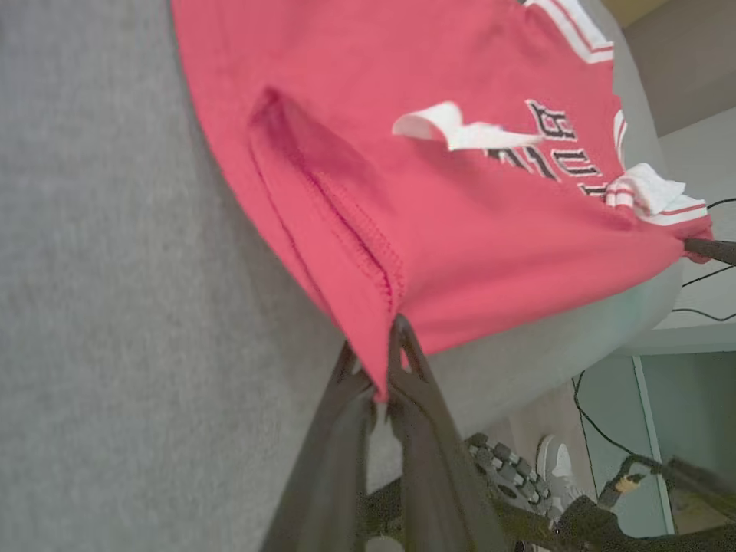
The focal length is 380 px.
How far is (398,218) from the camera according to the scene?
0.143 metres

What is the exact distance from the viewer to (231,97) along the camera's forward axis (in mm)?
141

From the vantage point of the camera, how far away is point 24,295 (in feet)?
0.355

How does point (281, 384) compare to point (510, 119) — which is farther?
point (510, 119)

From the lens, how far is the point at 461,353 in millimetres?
217

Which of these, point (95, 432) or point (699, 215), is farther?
point (699, 215)

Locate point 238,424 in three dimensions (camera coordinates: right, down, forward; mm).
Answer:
(-49, 57, 142)

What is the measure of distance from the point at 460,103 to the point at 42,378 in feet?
0.750

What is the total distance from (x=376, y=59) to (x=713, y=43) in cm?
89.4

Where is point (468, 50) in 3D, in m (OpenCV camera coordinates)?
(0.063, -0.143, 0.237)

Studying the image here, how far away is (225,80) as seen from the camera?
0.465 ft

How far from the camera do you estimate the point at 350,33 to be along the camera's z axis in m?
0.182

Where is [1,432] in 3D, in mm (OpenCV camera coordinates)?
(-105, 44, 102)

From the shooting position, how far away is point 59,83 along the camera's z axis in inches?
4.66

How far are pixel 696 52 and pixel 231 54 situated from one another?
96.5 cm

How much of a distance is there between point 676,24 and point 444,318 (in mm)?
974

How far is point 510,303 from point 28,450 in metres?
0.187

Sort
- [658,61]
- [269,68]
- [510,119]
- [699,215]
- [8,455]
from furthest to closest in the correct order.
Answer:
1. [658,61]
2. [699,215]
3. [510,119]
4. [269,68]
5. [8,455]

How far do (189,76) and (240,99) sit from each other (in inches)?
0.76

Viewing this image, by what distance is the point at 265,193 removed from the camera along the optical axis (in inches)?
5.06

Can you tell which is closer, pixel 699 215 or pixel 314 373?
pixel 314 373

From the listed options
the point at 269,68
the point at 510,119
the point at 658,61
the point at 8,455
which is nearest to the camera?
the point at 8,455

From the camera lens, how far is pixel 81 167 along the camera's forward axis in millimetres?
119
